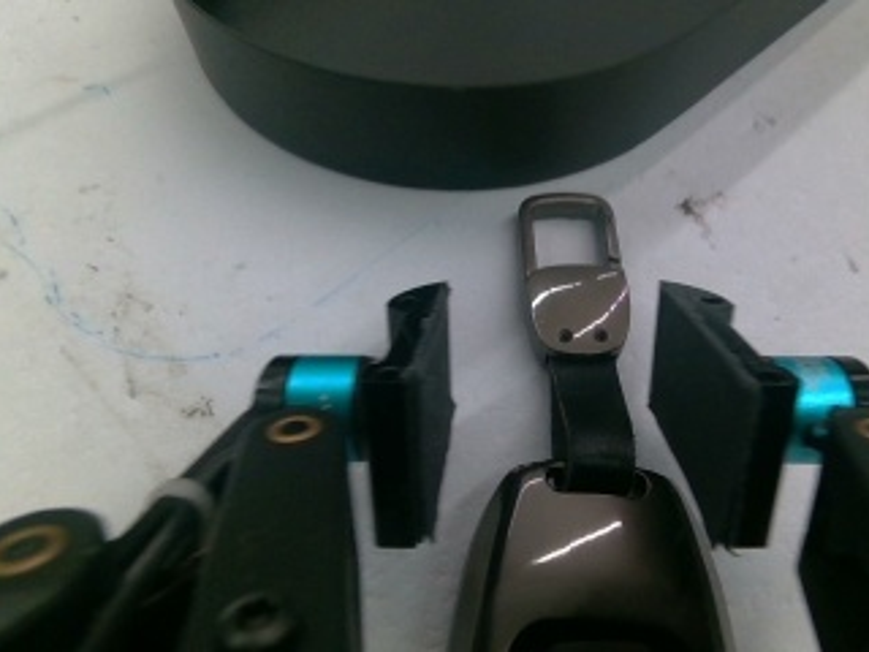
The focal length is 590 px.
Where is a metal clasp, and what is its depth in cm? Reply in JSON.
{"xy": [577, 292], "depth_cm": 11.8}
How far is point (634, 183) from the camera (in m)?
0.145
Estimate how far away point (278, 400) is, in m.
0.078
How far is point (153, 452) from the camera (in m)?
0.108
